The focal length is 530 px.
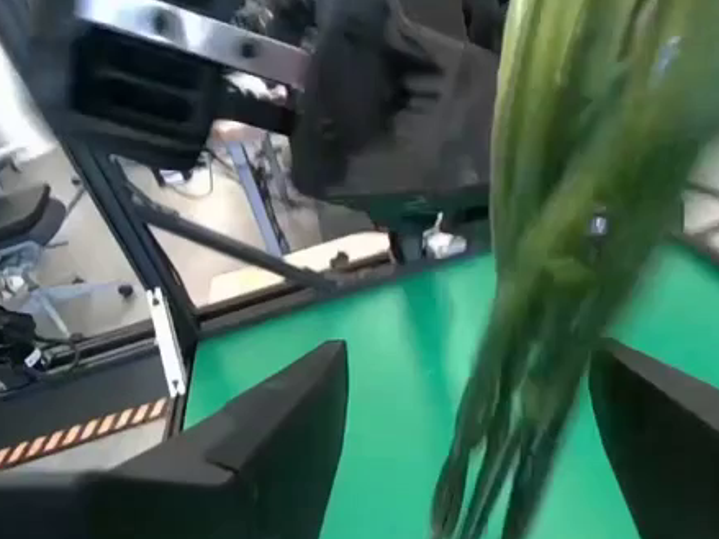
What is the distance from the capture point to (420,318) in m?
0.74

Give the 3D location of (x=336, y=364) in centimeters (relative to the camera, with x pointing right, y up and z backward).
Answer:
(-0.4, -1.6, -9.2)

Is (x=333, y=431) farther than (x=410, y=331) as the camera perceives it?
No

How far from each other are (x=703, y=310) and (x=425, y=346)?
34.7 cm

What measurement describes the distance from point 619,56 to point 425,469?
0.51 metres

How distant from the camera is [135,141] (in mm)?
147

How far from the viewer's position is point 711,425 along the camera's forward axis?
0.213 feet

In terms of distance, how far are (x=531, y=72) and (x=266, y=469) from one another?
70 millimetres

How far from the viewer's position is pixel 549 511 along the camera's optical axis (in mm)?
458

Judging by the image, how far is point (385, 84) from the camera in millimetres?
140

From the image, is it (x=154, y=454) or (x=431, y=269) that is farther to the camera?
(x=431, y=269)

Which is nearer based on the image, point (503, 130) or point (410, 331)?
point (503, 130)

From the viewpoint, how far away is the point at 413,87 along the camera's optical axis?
139 mm

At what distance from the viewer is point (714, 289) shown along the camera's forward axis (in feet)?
2.05

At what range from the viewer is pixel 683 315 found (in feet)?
1.98

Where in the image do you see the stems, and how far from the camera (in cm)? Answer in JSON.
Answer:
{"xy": [564, 295], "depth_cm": 9.2}

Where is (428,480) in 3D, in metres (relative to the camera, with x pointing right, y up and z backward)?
(0.069, -0.210, -0.520)

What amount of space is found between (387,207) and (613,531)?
0.43 metres
